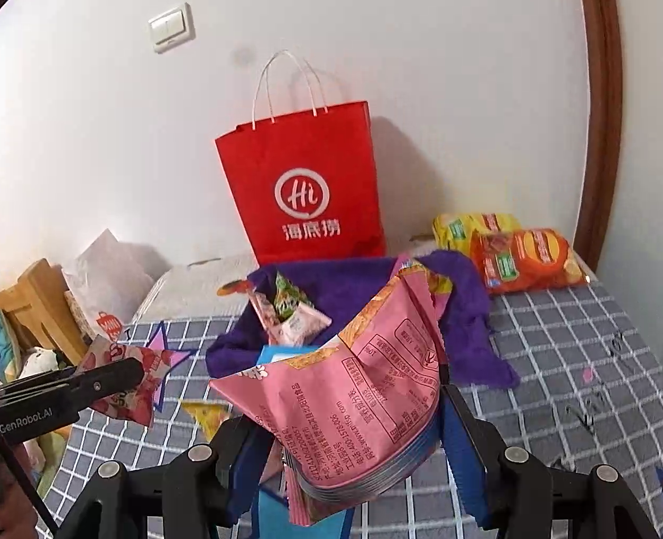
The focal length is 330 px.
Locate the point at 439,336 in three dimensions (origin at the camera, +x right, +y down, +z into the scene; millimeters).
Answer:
(38, 23, 108)

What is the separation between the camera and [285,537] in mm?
225

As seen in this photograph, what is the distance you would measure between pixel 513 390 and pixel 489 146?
446 mm

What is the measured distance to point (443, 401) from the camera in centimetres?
9.5

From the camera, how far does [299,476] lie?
0.081 metres

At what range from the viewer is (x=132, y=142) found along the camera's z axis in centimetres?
56.5

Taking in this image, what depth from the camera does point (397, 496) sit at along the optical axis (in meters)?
0.245

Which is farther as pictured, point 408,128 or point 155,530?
point 408,128

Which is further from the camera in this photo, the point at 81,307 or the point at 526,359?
the point at 81,307

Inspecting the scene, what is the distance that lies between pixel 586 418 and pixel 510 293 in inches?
9.05

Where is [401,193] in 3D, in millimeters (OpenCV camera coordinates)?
(131, -149, 607)

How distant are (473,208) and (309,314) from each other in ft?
1.315

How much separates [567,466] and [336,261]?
0.444 m

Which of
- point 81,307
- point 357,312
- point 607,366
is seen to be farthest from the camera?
point 81,307

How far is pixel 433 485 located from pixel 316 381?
247mm

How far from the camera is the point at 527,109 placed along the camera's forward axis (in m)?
0.481

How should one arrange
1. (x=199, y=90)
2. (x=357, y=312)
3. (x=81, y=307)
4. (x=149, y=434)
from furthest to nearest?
1. (x=81, y=307)
2. (x=199, y=90)
3. (x=357, y=312)
4. (x=149, y=434)

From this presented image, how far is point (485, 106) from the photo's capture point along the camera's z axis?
0.493 m

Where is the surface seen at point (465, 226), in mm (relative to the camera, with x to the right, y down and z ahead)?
(230, -79, 529)

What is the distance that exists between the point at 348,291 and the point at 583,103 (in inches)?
24.08

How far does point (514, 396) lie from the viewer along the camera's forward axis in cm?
30.4

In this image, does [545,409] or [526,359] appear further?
[526,359]

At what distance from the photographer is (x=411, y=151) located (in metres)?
0.561
